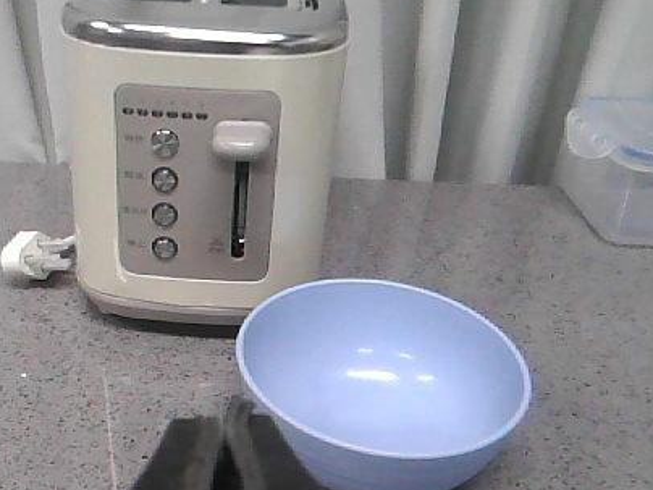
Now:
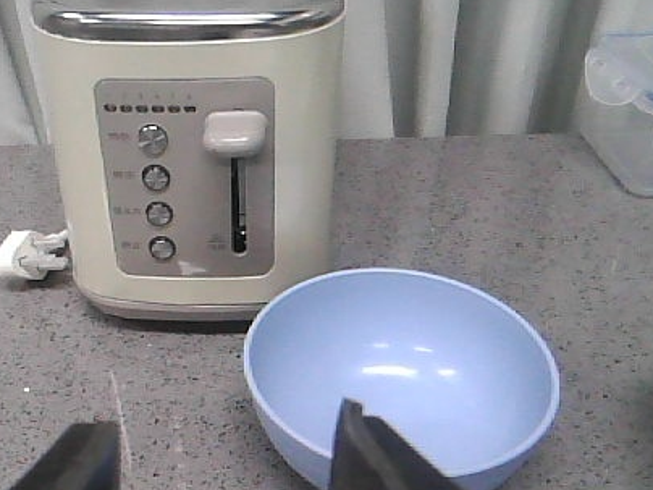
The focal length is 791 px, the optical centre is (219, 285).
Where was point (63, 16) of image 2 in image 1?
[92, 26]
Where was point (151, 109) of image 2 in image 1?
[165, 114]
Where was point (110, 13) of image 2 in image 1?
[135, 24]
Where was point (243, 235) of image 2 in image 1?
[241, 240]
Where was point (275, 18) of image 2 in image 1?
[284, 40]
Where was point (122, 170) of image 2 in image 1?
[133, 171]
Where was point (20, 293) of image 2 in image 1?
[22, 290]
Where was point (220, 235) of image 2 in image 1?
[220, 238]
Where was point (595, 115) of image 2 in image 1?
[575, 170]
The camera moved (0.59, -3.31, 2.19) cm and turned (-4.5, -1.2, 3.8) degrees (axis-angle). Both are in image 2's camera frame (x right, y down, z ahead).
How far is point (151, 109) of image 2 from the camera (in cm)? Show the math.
Match in image 1: (165, 114)
Lens distortion: small
With the camera's turn undone = (165, 114) rotated by (4.5, 1.2, -3.8) degrees = (167, 52)
Parallax in y = 52 - 109 = -57 px
Pixels from centre = 52 - 285 = -233 px
Depth = (focal length * move down - pixels from centre * move ahead) / parallax = (791 * (-3.31) - (-233) * 2.19) / (-57) = (-2618.21 - (-510.27)) / (-57) = -2107.94 / (-57) = 37.0 cm
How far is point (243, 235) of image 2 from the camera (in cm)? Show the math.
Match in image 1: (241, 240)
Lens distortion: small
With the camera's turn undone = (241, 240) rotated by (4.5, 1.2, -3.8) degrees = (253, 175)
Parallax in y = 175 - 235 = -60 px
Pixels from centre = 175 - 285 = -110 px
Depth = (focal length * move down - pixels from centre * move ahead) / parallax = (791 * (-3.31) - (-110) * 2.19) / (-60) = (-2618.21 - (-240.9)) / (-60) = -2377.31 / (-60) = 39.6 cm
